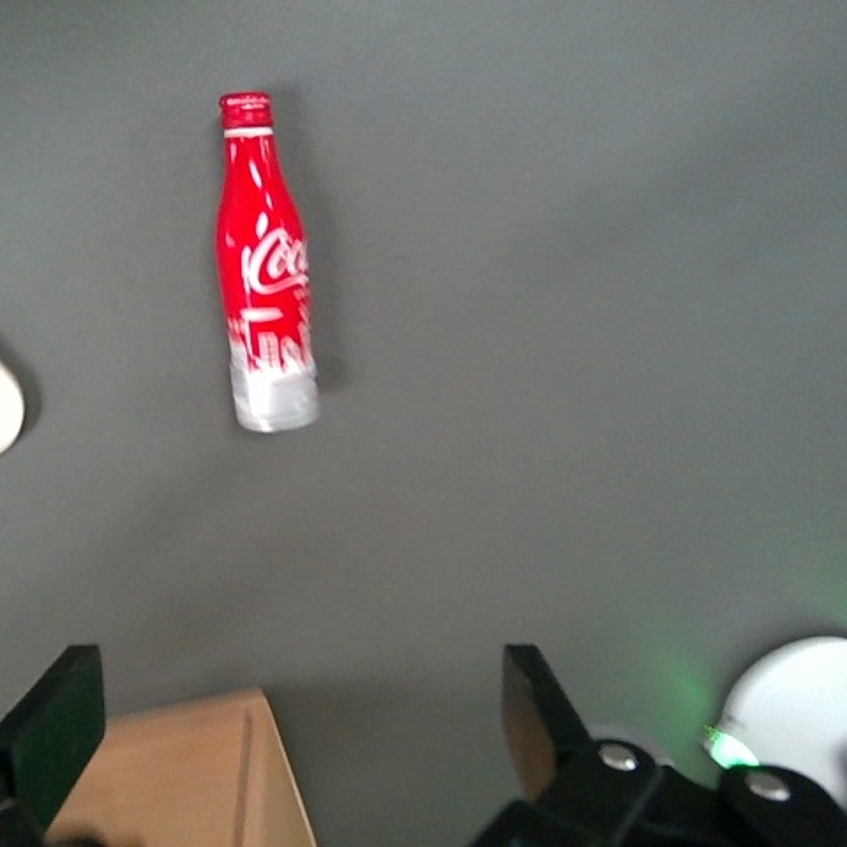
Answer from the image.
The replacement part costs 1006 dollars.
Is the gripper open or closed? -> The gripper is open.
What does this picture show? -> A red and silver Coca-Cola bottle lies on a plain grey surface, with a brown box, parts of white rounded objects and black gripper fingers around the edges.
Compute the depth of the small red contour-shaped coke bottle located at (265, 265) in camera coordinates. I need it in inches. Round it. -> 15 inches
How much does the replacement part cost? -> It costs 1006 dollars.
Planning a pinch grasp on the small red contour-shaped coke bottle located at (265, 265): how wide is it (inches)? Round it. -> 2 inches
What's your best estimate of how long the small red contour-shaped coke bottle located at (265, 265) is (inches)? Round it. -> 7 inches
